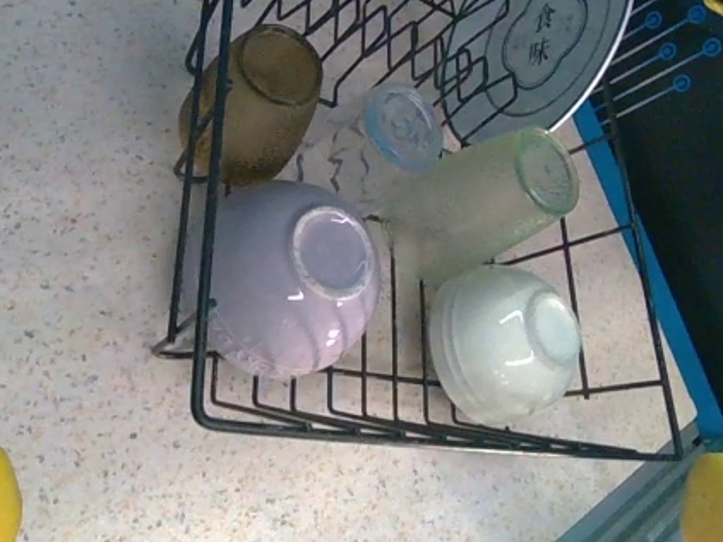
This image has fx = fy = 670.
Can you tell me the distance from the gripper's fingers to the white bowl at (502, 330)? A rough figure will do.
approximately 35 cm
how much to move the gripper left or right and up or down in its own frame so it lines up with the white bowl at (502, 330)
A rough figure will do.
right: 10 cm, down: 17 cm
